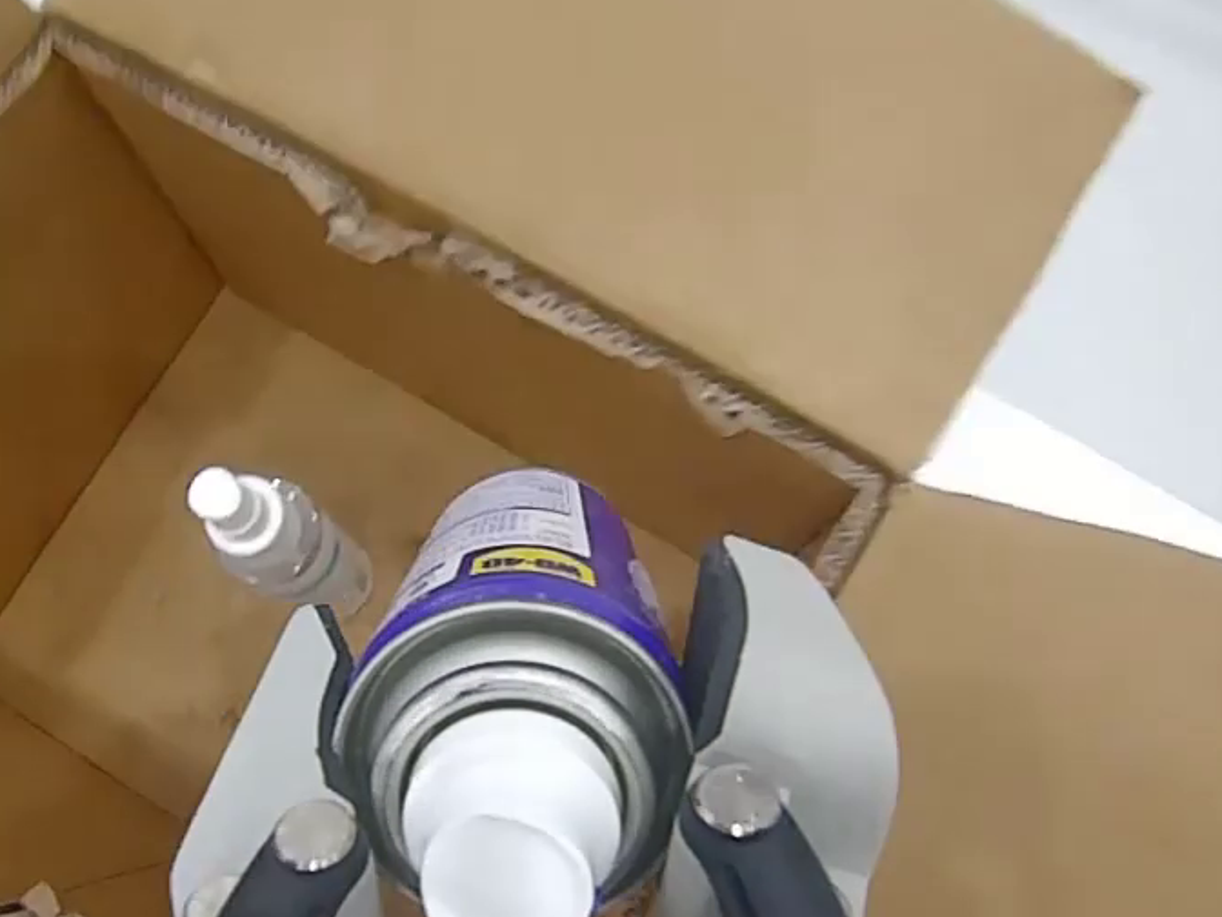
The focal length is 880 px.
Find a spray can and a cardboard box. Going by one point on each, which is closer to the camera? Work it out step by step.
Spray can: pixel (515, 730), depth ≈ 8.5 cm
Cardboard box: pixel (435, 122), depth ≈ 25.1 cm
Depths: 8.5 < 25.1
Closer to the camera: spray can
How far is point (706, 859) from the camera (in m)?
0.085
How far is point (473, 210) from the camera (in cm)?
24.9
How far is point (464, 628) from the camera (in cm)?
9.5
